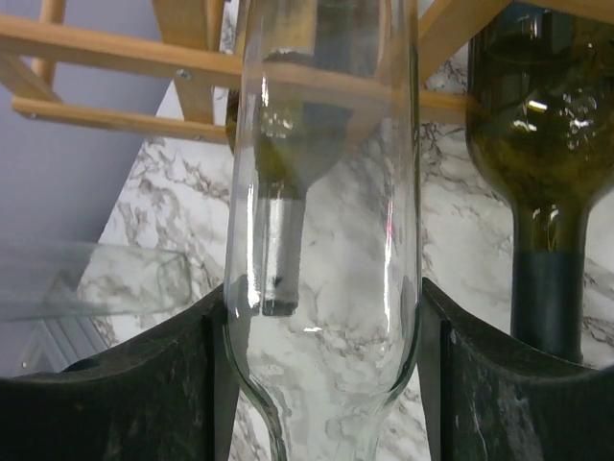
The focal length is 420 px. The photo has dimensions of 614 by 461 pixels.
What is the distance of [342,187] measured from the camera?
0.12 meters

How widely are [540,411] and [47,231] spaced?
59.7 centimetres

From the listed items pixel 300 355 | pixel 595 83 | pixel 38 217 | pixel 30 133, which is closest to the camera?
pixel 300 355

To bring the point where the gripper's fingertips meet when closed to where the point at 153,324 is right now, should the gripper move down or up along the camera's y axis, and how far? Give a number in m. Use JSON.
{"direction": "down", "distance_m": 0.078}

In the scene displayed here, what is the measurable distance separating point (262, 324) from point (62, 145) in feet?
1.56

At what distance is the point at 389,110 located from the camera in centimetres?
12.3

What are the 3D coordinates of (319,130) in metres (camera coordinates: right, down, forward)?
(0.004, -0.029, 0.121)

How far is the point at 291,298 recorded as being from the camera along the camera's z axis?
113 millimetres

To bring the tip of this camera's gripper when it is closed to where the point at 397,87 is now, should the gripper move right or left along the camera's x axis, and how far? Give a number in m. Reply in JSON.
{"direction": "right", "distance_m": 0.018}

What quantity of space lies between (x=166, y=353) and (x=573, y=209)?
15.6 cm

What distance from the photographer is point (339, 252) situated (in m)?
0.12

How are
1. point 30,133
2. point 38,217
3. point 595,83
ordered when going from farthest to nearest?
point 38,217 > point 30,133 > point 595,83

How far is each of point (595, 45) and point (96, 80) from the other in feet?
1.58

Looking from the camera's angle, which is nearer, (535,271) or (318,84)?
(318,84)

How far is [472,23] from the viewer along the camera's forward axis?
0.15m

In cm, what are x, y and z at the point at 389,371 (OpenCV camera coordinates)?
(2.3, 3.9, 11.2)

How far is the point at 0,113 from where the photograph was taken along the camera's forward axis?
442 millimetres

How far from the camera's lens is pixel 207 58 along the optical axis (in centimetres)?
19.4

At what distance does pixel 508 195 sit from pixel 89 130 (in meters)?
0.48

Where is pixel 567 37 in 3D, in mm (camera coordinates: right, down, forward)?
(100, -74, 150)

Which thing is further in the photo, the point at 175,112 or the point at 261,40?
the point at 175,112

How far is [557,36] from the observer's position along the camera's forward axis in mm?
152

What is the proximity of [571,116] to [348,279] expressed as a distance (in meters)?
0.11

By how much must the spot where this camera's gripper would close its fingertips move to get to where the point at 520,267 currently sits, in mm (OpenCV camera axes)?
(81, -4, 20)

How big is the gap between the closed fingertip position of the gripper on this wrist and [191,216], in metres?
0.31

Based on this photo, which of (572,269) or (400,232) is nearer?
(400,232)

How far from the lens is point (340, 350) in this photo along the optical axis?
11.1 centimetres
